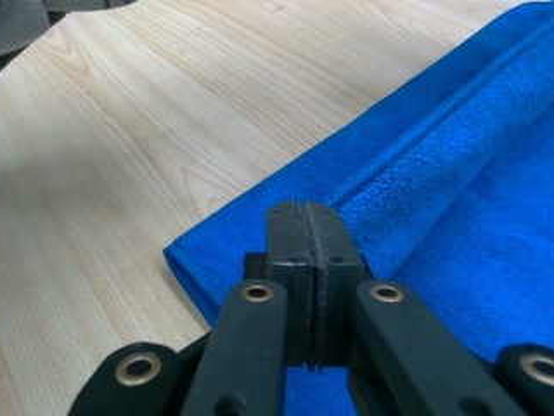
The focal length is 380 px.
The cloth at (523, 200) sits 7.9 inches from the camera.
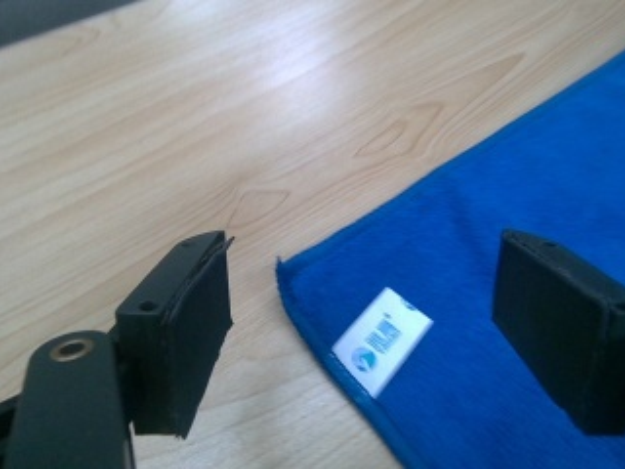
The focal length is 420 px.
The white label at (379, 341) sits 6.0 inches from the camera.
